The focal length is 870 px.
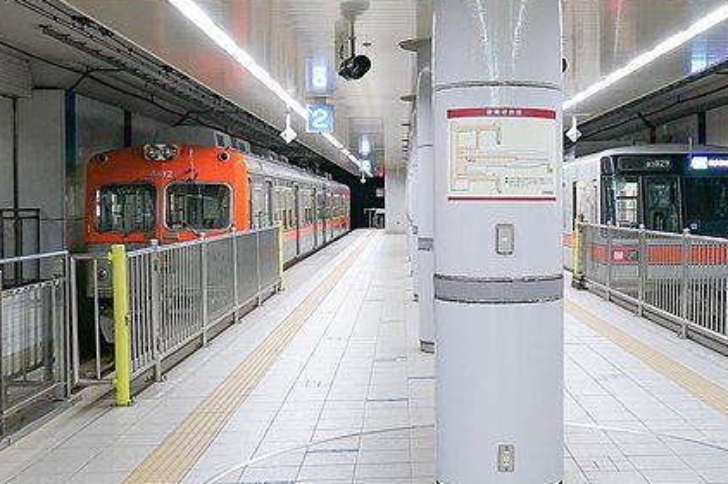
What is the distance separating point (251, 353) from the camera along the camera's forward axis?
8738 mm

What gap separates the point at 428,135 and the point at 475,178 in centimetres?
548

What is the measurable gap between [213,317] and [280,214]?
26.9ft

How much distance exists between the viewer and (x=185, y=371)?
26.2 feet

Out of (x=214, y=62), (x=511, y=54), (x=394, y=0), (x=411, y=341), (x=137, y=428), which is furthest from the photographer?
(x=214, y=62)

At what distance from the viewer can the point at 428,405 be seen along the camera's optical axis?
6491 millimetres

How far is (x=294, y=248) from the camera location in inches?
813

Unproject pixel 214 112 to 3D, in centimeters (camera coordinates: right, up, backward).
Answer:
(-347, 307, -2092)

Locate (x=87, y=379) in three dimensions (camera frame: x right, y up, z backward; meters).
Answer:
(-2.14, -1.07, -7.20)

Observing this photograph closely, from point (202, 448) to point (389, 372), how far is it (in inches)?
97.7

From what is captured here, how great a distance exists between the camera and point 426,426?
5825 mm

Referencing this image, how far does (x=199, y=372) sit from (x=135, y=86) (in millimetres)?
9654

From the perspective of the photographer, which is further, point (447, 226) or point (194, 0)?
point (194, 0)

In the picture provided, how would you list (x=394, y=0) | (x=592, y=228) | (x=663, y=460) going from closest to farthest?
(x=663, y=460) → (x=394, y=0) → (x=592, y=228)

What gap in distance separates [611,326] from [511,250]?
6257mm

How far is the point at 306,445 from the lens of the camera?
549cm

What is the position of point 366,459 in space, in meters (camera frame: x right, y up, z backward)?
(0.03, -1.26, -5.15)

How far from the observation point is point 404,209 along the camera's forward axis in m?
37.8

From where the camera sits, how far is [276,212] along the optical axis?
56.7 feet

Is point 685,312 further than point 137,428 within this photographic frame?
Yes

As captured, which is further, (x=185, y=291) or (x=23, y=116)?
(x=23, y=116)

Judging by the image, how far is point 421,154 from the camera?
32.3ft

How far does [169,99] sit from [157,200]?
582 cm
